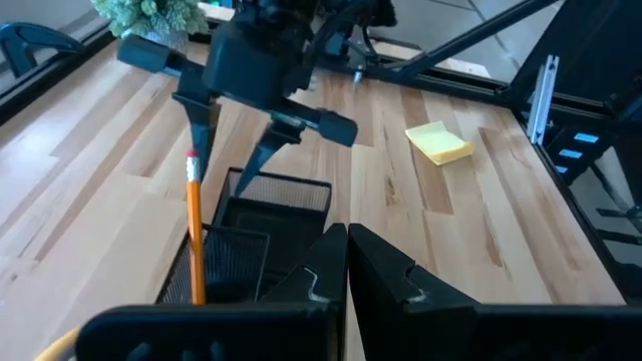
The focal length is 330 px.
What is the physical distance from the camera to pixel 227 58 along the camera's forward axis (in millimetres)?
224

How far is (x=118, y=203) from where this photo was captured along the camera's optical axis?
0.331 metres

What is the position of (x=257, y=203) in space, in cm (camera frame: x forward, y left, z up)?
(36.3, 7.3, -2.2)

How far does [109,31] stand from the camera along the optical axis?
0.531 meters

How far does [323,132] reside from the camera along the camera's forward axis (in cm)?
27.4

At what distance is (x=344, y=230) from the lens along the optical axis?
0.098m

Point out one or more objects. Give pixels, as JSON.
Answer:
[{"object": "pencil", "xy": [195, 234]}]

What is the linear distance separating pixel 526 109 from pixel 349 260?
678 mm

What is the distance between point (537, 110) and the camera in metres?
0.570

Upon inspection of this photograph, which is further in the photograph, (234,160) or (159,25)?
(159,25)

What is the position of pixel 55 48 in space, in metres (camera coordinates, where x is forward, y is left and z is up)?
(0.458, 0.381, 0.192)

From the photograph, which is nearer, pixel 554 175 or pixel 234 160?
pixel 234 160

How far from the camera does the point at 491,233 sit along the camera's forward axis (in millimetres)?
397

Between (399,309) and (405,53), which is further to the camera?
(405,53)

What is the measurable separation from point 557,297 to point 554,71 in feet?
1.347

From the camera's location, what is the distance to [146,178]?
359 millimetres

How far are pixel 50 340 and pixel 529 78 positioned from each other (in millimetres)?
749

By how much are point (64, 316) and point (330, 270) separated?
29.2cm
